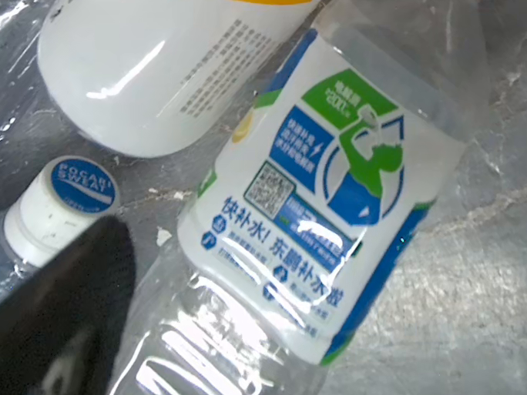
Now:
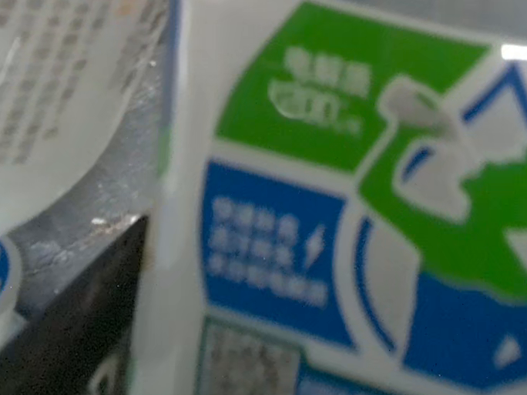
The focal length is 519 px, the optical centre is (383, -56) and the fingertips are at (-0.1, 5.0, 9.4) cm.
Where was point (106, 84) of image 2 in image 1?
[233, 93]
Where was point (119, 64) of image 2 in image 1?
[242, 86]
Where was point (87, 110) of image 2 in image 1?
[222, 103]
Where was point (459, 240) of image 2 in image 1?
[364, 166]
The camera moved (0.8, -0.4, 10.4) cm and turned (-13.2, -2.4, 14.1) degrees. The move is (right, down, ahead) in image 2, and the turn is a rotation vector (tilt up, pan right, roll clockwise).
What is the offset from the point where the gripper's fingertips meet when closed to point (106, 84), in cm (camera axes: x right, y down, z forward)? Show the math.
Match in image 1: (233, 93)
Lens distortion: small
With the camera's turn undone = (233, 93) rotated by (13.2, 2.4, -14.1) degrees = (286, -3)
Parallax in x = 286 - 106 = 180 px
Pixels from centre = 286 - 383 = -97 px
Depth = (focal length × move right - pixels from centre × move ahead) / parallax = (519 × 0.8 - (-97) × 10.4) / 180 = (415.2 - (-1008.8)) / 180 = 1424 / 180 = 7.9 cm
Right of the camera = (x - centre x) × depth / focal length = (106 - 383) × 7.9 / 519 = -4.2 cm
Down from the camera = (y - centre y) × depth / focal length = (84 - (-56)) × 7.9 / 519 = 2.1 cm
Offset = (right, down, depth) - fingertips = (-4.2, 2.1, 7.9) - (-0.1, 5.0, 9.4) = (-4.1, -2.9, -1.5) cm
Between the fingers? no
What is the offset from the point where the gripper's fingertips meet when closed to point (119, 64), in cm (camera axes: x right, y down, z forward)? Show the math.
Match in image 1: (242, 86)
Lens distortion: small
With the camera's turn undone = (242, 86) rotated by (13.2, 2.4, -14.1) degrees = (293, -11)
Parallax in x = 293 - 119 = 174 px
Pixels from centre = 293 - 383 = -90 px
Depth = (focal length × move right - pixels from centre × move ahead) / parallax = (519 × 0.8 - (-90) × 10.4) / 174 = (415.2 - (-936)) / 174 = 1351.2 / 174 = 7.8 cm
Right of the camera = (x - centre x) × depth / focal length = (119 - 383) × 7.8 / 519 = -4.0 cm
Down from the camera = (y - centre y) × depth / focal length = (64 - (-56)) × 7.8 / 519 = 1.8 cm
Offset = (right, down, depth) - fingertips = (-4.0, 1.8, 7.8) - (-0.1, 5.0, 9.4) = (-3.9, -3.2, -1.6) cm
Between the fingers? no
